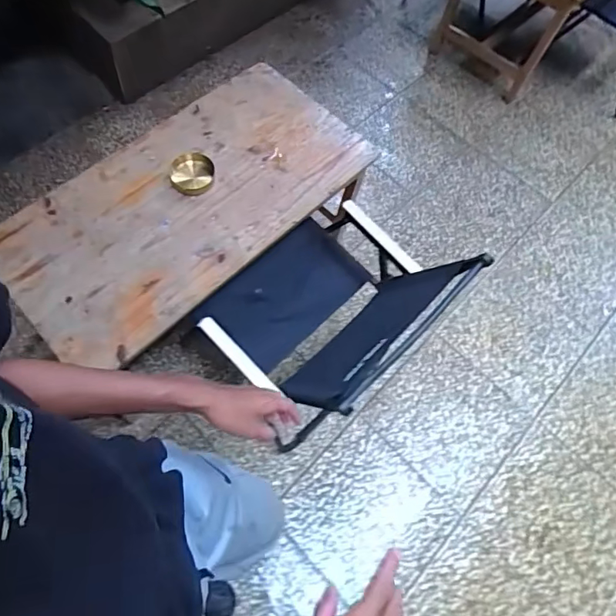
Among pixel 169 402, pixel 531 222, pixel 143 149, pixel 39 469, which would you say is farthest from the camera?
pixel 531 222

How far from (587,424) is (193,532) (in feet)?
4.719

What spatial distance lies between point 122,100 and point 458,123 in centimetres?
143.7

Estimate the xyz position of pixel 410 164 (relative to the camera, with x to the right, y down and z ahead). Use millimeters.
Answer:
(403, -576, 2000)

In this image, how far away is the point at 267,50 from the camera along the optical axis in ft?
7.081

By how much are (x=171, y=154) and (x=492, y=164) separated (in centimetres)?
133.2

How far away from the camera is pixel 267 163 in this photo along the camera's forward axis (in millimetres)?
1341

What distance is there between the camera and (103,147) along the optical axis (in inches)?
75.71

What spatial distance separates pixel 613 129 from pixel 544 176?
41.7 cm

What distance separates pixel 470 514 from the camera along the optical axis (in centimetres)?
154.3

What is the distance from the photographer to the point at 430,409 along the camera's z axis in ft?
5.464

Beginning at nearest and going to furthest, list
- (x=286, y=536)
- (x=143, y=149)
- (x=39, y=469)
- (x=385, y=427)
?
(x=39, y=469)
(x=143, y=149)
(x=286, y=536)
(x=385, y=427)

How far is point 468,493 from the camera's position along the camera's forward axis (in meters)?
1.568

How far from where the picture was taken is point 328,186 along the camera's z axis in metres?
1.325

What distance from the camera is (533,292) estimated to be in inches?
73.11

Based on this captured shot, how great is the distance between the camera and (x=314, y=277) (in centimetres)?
139.9

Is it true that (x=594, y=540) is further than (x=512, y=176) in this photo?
No

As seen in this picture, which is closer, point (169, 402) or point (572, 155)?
point (169, 402)

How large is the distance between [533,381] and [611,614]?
1.999 ft

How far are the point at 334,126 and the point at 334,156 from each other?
0.099m

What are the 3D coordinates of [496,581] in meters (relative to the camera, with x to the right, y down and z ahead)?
(0.493, 0.719, 1.491)

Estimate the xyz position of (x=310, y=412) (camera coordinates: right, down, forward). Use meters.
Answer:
(0.001, 0.313, 1.594)

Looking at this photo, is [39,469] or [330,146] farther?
[330,146]
